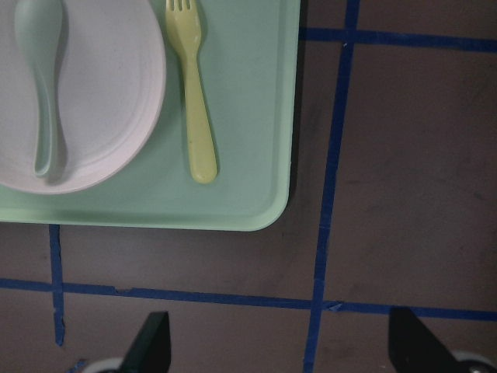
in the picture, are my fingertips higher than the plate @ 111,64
no
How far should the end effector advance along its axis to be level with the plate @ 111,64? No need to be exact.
~14 centimetres
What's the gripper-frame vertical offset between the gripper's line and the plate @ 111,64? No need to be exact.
14 centimetres up
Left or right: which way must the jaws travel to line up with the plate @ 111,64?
left
